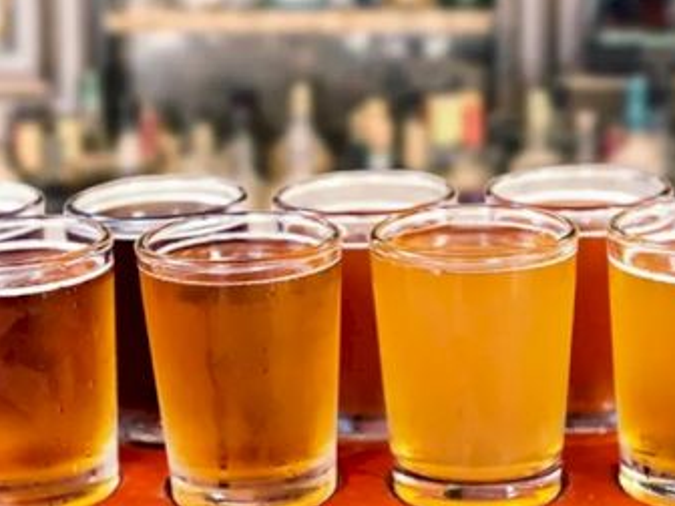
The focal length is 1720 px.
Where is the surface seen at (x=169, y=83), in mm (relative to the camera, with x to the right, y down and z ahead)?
(-291, -294, 2968)

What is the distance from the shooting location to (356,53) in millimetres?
2972

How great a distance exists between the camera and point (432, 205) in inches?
36.3

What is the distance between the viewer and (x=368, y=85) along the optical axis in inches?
118

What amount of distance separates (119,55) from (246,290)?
2.12m

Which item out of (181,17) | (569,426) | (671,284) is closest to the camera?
(671,284)

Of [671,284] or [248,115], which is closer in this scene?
[671,284]

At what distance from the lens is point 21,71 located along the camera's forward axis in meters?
2.76

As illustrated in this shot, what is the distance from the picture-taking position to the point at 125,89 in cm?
292

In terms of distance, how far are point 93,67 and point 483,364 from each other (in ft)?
6.57

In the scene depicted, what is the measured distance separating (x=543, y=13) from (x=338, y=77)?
1.36ft

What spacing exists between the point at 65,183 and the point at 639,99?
973mm

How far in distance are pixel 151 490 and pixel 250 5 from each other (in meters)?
2.02

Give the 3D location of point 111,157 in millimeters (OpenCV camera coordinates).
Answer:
(-384, -162, 2917)

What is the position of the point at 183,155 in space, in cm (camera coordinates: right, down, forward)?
(-26, -17, 295)

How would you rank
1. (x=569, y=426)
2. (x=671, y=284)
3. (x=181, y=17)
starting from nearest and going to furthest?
(x=671, y=284) < (x=569, y=426) < (x=181, y=17)

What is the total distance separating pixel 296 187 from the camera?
1.03 metres

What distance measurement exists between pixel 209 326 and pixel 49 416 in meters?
0.10

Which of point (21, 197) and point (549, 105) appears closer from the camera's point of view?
point (21, 197)

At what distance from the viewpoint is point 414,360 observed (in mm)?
864

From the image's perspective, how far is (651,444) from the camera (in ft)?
2.90

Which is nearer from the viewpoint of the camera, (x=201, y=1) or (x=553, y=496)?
(x=553, y=496)

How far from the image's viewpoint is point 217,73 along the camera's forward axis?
2.98 metres
